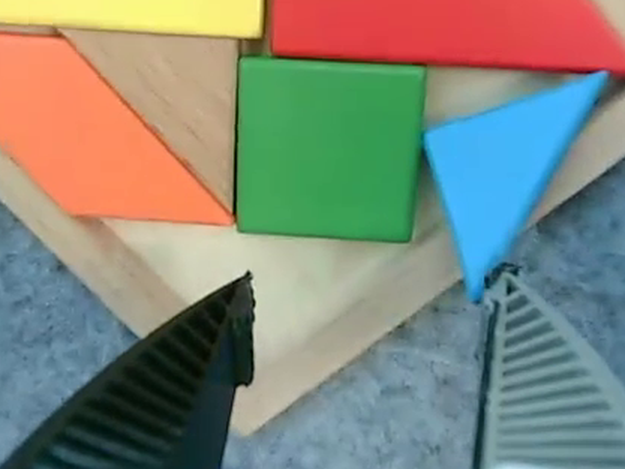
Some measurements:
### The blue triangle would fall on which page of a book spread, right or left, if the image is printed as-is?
right

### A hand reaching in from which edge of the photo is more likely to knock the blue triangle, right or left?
right

